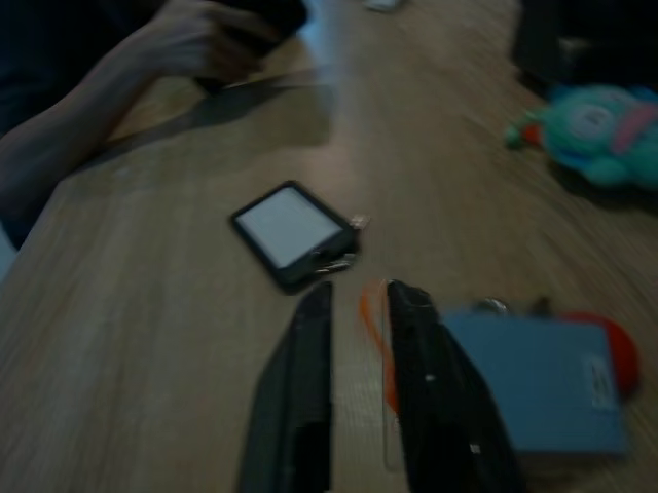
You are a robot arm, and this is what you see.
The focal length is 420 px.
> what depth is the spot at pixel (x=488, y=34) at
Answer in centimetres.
46.0 centimetres
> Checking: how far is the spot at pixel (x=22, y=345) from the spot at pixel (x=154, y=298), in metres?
0.092 metres
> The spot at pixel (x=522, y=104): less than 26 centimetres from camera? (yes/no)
no
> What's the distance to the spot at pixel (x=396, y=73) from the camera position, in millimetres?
432 millimetres
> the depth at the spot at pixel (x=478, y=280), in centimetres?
23.8 centimetres
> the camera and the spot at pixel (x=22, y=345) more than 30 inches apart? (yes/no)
no
